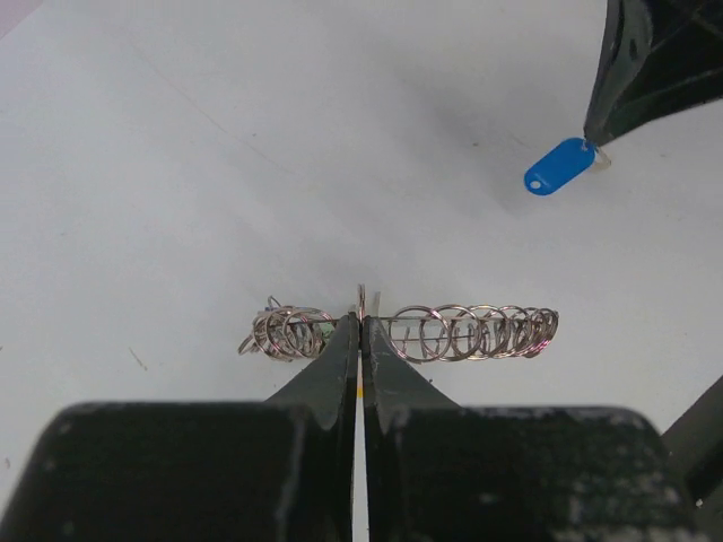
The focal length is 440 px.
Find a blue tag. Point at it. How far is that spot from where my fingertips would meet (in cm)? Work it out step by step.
Where the fingertips would meet: pixel (359, 327), depth ≈ 14.9 cm
Blue tag: pixel (573, 155), depth ≈ 26.7 cm
Forward = object depth − fingertip depth = 26.7 − 14.9 = 11.8 cm
Right of the fingertips ≈ 12.8 cm
Down from the fingertips ≈ -9.0 cm
Distance = √(forward² + right² + down²) = √(11.8² + 12.8² + (-9.0)²) = 19.6 cm
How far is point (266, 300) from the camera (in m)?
0.36
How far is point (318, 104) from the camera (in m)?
0.40
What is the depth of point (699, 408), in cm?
30.1
